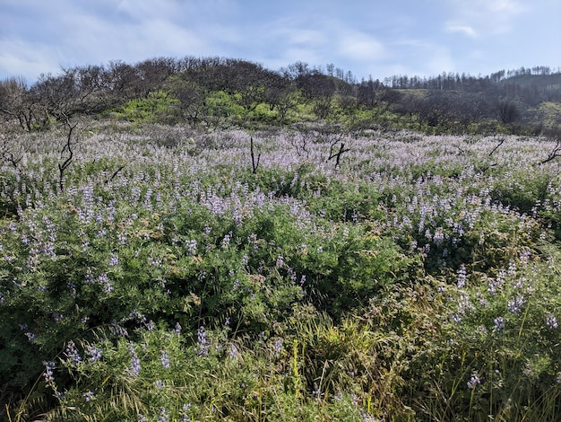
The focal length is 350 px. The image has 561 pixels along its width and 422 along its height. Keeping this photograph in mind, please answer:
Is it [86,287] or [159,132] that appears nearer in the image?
[86,287]

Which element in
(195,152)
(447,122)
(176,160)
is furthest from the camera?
(447,122)

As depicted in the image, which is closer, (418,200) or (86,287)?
(86,287)

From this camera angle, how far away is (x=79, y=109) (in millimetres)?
38438

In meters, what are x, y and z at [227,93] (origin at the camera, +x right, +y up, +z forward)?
(-8.25, 18.10, 53.59)

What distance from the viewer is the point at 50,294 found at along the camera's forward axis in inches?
135

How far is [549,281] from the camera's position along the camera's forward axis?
11.7ft

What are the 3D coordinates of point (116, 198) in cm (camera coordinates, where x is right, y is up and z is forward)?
(-319, 24, 675)

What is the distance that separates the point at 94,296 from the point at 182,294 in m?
0.89

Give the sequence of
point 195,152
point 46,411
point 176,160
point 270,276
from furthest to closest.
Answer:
1. point 195,152
2. point 176,160
3. point 270,276
4. point 46,411

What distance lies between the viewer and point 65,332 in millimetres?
3213

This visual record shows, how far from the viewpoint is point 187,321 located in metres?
3.69

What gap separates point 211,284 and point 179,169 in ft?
22.5

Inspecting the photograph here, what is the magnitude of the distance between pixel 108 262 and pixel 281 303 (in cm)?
190

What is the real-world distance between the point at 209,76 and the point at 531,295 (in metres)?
62.0

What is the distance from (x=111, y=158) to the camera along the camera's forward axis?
36.2 ft

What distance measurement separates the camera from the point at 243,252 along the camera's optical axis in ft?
14.1

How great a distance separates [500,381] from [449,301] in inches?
48.7

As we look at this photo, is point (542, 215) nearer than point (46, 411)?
No

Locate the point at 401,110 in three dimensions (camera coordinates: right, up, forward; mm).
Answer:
(18025, 14943, 51781)

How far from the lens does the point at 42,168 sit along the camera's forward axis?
8383mm

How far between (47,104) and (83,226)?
32317 mm

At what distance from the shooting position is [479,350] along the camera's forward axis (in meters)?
3.24
